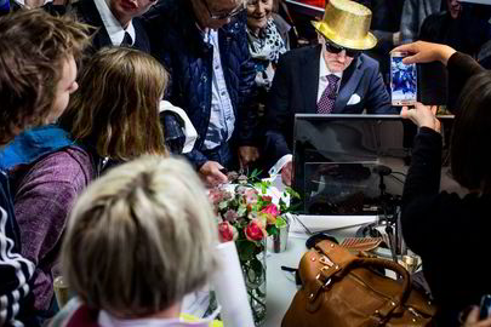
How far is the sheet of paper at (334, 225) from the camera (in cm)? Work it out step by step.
Endpoints: (290, 219), (377, 220)
Real size: about 30.0 cm
Size in the image = sqrt((377 - 290)^2 + (220 - 219)^2) = 87 px
Focal length: about 560 px
Depth = focal length * real size / size in the image = 560 * 30.0 / 87 = 193.1 cm
